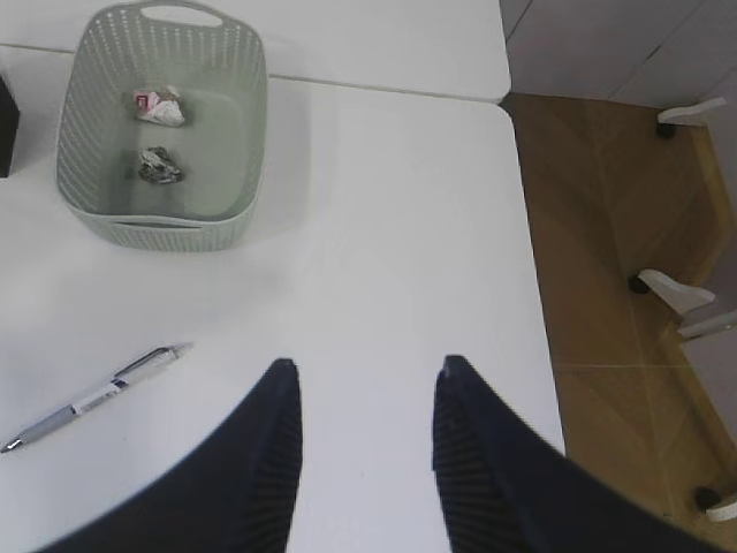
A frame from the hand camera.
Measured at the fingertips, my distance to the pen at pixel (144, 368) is 393 mm.
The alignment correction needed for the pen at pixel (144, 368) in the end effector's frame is 175 mm to the left and 202 mm down.
